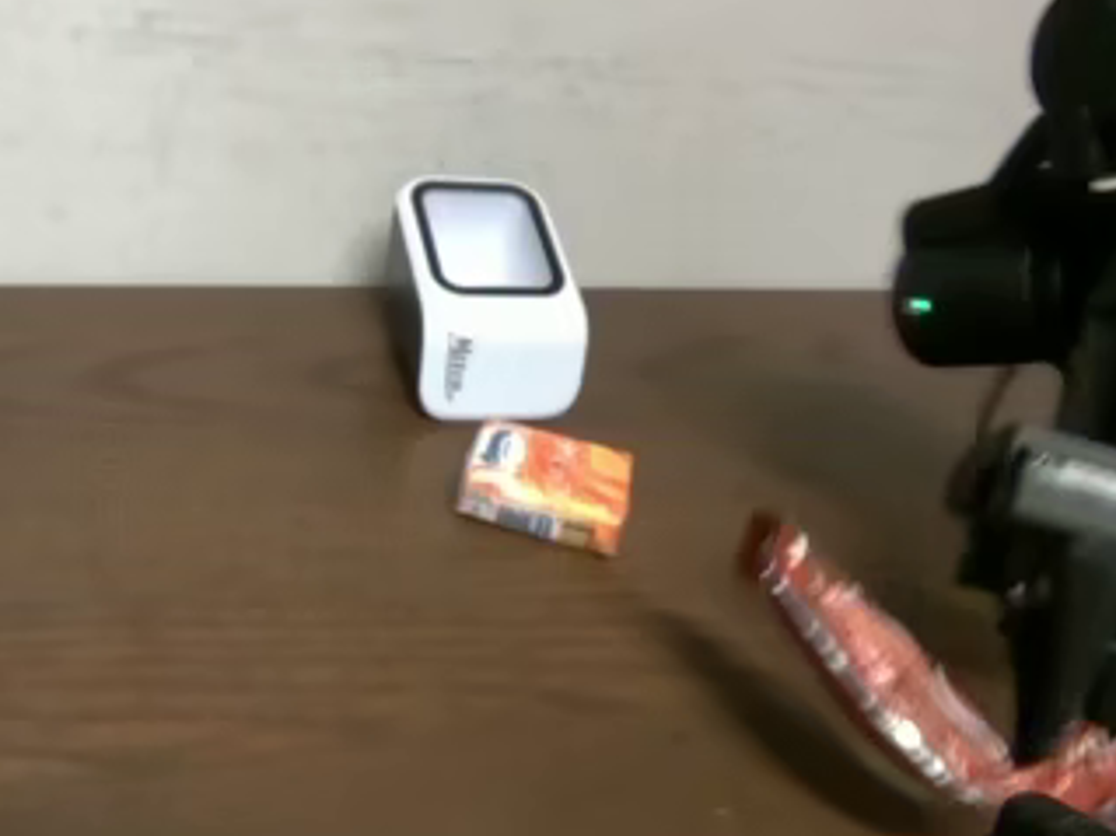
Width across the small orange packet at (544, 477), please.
7.5 cm
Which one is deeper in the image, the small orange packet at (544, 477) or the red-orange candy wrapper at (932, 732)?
The small orange packet
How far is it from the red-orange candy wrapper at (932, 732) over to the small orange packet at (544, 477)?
20.6 cm
